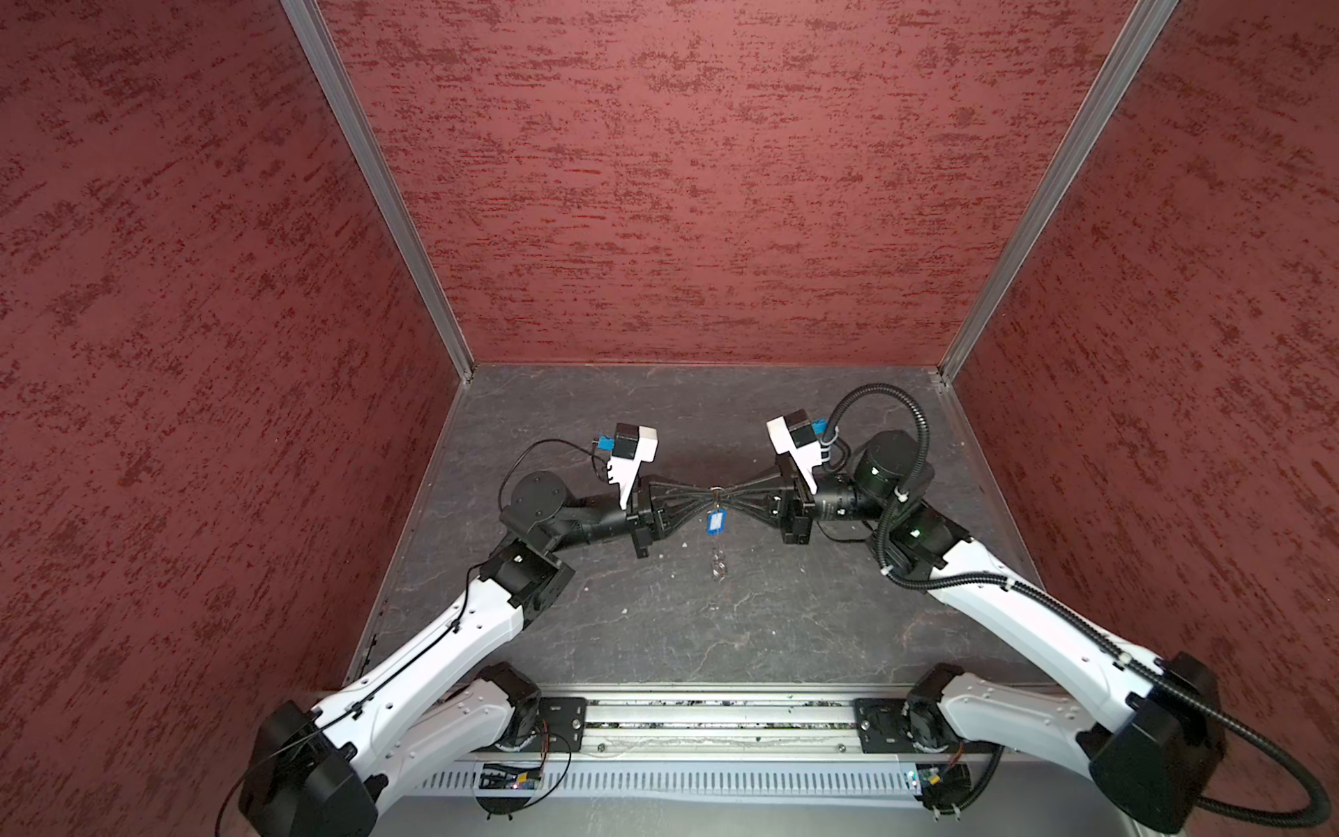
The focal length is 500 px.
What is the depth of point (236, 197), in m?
0.628
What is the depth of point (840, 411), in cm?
52.2
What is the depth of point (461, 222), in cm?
97.9
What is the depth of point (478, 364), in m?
1.253
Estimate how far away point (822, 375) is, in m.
1.232
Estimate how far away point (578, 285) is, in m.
1.089
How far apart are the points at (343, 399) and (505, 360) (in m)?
0.471
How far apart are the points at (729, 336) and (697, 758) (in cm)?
83.4
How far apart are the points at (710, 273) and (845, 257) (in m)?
0.277
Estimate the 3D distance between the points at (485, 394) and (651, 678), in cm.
73.8
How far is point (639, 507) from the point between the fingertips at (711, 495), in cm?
9.7
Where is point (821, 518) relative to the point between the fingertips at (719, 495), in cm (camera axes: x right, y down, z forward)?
11.9, 2.5, -1.5
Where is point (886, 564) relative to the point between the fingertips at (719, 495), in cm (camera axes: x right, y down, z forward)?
17.7, 6.6, -6.0
